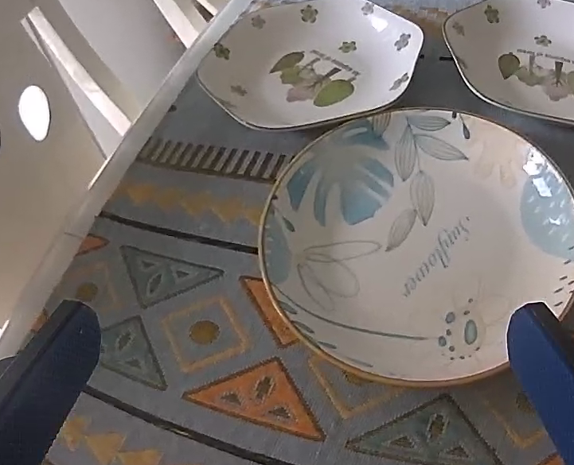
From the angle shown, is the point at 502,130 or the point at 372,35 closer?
the point at 502,130

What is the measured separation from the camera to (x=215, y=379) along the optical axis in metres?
0.280

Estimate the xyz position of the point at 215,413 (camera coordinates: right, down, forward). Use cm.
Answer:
(-4.1, 10.5, 26.7)

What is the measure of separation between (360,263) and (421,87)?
7.10 inches

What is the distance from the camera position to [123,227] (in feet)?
1.177

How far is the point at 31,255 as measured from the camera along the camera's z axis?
0.436m

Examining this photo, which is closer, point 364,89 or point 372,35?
point 364,89

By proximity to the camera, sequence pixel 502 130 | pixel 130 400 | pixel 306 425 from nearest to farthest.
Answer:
1. pixel 306 425
2. pixel 130 400
3. pixel 502 130

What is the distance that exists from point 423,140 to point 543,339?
10.26 inches

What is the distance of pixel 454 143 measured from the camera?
0.326 meters

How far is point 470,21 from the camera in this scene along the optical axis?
38.8cm

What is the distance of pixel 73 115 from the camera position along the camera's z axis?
0.466m

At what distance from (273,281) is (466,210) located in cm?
13.4

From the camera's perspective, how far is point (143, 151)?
1.320 ft

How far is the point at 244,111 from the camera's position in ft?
1.249

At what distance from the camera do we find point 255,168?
370 mm

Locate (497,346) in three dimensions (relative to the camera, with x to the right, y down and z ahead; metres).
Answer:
(0.112, 0.065, 0.243)

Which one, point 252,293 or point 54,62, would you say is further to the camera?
point 54,62

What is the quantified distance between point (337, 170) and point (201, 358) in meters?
0.154

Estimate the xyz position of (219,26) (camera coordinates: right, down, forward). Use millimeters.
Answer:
(-76, -225, 501)

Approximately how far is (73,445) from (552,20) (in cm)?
52.3

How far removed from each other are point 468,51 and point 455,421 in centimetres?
29.8

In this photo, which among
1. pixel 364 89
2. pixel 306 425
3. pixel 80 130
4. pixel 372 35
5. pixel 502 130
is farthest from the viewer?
pixel 80 130
